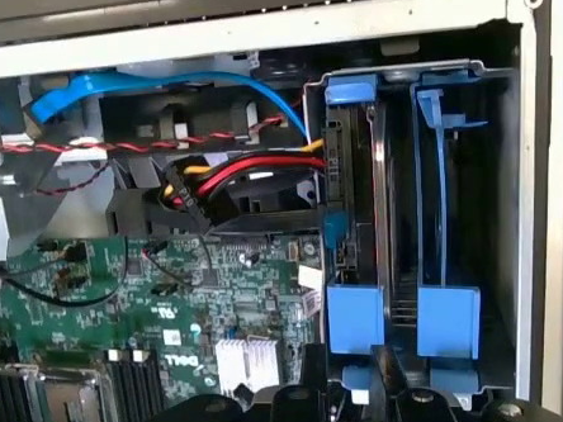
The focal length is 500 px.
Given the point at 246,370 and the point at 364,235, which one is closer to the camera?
the point at 364,235

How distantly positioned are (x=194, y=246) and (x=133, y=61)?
196 mm

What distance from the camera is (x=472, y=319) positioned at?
17.0cm

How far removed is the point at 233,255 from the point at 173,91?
0.137m

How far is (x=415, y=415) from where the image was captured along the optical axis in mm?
98

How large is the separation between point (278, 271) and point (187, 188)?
0.191m

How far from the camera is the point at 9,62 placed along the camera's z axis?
18.6 centimetres

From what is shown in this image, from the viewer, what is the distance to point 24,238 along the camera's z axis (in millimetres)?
301

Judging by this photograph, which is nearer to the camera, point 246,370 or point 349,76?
point 349,76

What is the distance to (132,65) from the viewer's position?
176mm

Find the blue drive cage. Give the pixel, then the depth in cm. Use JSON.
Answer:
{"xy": [449, 321], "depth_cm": 17.4}

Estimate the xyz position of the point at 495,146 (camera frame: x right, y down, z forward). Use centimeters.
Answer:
(8.9, -2.7, 20.4)

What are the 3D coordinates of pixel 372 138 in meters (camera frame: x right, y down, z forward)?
(0.032, -0.025, 0.176)

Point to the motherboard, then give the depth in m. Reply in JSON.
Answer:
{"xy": [159, 307], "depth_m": 0.370}

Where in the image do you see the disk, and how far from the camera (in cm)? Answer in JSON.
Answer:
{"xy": [355, 193], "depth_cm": 18.2}

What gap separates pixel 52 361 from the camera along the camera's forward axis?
40.8cm

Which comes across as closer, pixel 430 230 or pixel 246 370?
pixel 430 230

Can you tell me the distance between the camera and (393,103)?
0.195m

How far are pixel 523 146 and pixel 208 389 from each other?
0.985ft

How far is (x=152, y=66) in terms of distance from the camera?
0.181 metres
